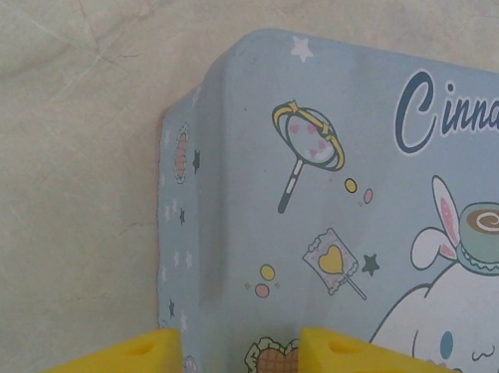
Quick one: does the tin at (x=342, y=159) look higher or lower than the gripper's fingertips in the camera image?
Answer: Higher.
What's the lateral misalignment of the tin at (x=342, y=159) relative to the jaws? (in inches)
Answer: Right by 1.0 in.
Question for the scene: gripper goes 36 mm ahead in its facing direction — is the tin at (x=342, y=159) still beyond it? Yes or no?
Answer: No.
